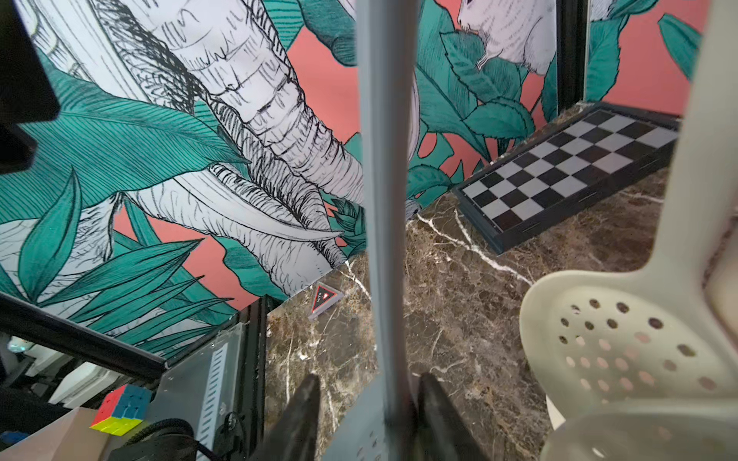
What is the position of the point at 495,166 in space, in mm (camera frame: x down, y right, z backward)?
(-105, 208, -413)

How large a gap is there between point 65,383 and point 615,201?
1.14 m

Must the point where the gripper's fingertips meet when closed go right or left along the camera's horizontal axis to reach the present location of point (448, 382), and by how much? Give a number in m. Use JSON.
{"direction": "right", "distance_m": 0.093}

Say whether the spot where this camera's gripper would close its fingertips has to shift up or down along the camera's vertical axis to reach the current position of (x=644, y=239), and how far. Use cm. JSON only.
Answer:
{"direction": "up", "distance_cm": 4.8}

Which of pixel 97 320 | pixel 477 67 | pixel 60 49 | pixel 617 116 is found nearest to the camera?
pixel 60 49

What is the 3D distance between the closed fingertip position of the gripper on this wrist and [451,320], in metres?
0.27

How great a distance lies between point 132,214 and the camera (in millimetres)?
403

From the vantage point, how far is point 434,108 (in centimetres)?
45.2

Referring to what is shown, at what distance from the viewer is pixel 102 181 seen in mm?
369

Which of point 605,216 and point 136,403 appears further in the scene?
point 136,403

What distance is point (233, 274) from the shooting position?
20.22 inches

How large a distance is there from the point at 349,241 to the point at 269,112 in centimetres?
27.1

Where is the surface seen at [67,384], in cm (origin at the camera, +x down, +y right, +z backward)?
(32.7, -71.2, -61.3)

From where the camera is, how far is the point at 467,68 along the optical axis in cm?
43.4

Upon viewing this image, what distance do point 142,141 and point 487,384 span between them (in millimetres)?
521

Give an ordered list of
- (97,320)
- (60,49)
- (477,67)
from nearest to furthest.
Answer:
(60,49) < (477,67) < (97,320)

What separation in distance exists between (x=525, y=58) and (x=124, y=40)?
0.59 meters

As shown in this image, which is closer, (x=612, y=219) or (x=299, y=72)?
(x=612, y=219)

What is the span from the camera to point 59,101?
31.2cm

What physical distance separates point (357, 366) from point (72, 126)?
18.49 inches

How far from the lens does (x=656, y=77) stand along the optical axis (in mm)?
382

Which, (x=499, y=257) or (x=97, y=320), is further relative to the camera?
(x=97, y=320)

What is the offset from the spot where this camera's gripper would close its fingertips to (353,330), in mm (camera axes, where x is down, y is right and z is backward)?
(84, -20, -302)

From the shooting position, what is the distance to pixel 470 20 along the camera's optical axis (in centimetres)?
39.8

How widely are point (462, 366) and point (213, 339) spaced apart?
0.51 m

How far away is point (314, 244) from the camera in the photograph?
20.88 inches

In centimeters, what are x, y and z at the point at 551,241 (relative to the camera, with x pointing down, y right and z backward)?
(0.5, 24.2, -33.6)
